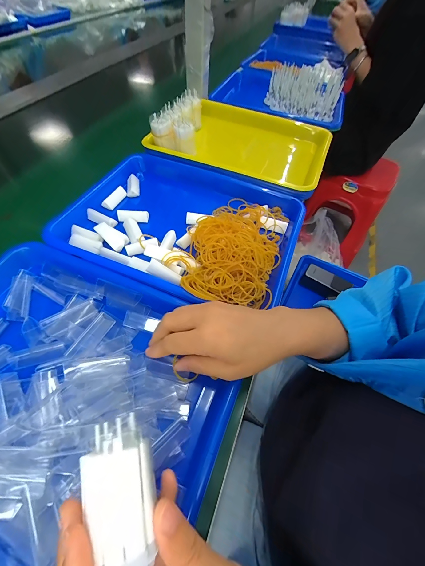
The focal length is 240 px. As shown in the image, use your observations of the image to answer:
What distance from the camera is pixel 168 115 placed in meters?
0.434

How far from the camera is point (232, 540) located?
29.3 cm

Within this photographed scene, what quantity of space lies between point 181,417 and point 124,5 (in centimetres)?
208.8

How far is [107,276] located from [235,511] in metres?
0.344

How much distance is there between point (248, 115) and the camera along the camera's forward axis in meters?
0.546

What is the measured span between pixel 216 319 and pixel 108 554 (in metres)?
0.151

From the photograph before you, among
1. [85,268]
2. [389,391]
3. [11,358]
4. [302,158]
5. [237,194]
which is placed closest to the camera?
[389,391]

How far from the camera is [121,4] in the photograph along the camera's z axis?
1.345m

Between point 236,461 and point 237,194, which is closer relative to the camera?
point 236,461

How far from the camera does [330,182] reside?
1.071m

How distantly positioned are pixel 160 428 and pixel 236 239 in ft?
0.762

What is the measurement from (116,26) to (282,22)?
3.040 feet

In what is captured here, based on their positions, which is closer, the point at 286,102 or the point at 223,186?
the point at 223,186

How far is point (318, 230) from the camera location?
982 mm

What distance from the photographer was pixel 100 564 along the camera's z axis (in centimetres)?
11.5

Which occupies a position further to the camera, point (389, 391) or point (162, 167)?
point (162, 167)

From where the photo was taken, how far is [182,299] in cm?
28.4

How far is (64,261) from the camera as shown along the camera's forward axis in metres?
0.308

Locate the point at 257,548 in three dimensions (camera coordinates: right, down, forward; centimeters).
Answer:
(5.4, 32.1, 28.8)

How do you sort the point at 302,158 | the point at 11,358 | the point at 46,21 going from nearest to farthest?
1. the point at 11,358
2. the point at 302,158
3. the point at 46,21

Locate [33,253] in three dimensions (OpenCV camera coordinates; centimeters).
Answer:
(-23.7, -3.9, 31.4)

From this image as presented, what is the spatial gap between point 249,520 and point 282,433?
4.35 inches

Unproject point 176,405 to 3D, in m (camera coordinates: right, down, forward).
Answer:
(-0.037, 0.125, 0.243)
